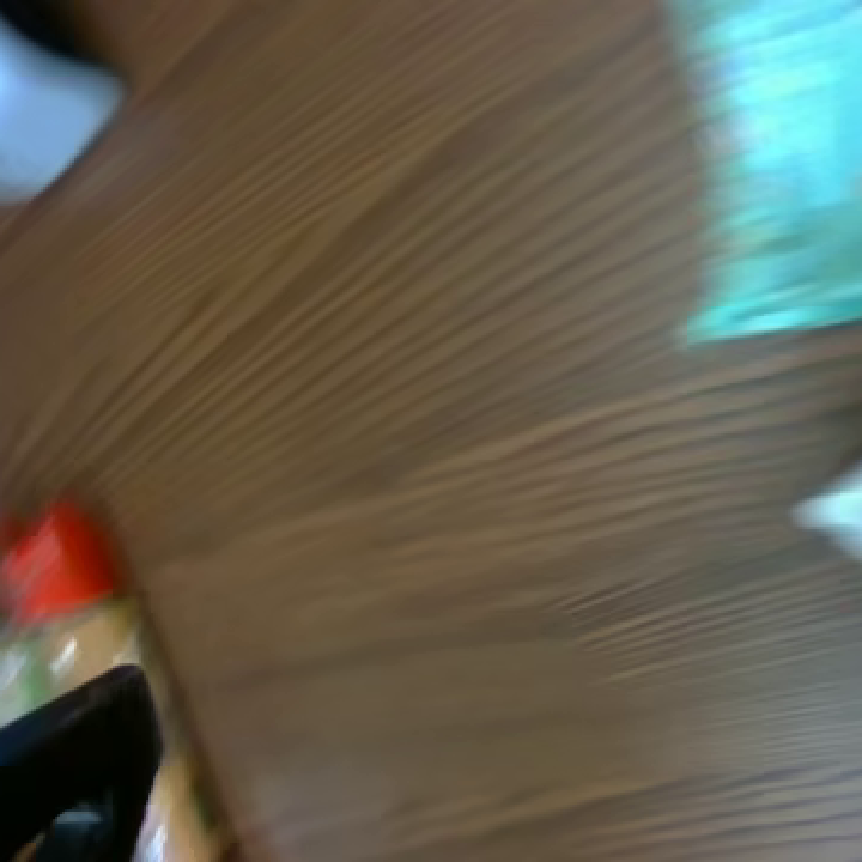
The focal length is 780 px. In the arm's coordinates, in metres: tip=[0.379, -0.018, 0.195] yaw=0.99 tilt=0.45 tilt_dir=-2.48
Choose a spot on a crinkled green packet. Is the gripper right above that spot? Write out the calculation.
Crinkled green packet: at (834, 75)
Where the gripper would land: (775, 377)
Error right in the image ≈ 0.009 m
Error up in the image ≈ 0.099 m
Image right, in the arm's axes = (cos(yaw), sin(yaw)) = (cos(0.99), sin(0.99)) = (0.549, 0.836)
Image up, in the arm's axes = (-sin(yaw), cos(yaw)) = (-0.836, 0.549)
Move = error right × image right + error up × image up = 0.009 × (0.549, 0.836) + 0.099 × (-0.836, 0.549) = (-0.078, 0.062) m
New position = tip + move = (0.379, -0.018) + (-0.078, 0.062) = (0.301, 0.044) m
Distance to move = √((-0.078)² + 0.062²) = 0.100 m
Lined up (within 0.02 m)? 0.100 ≥ 0.02, so no
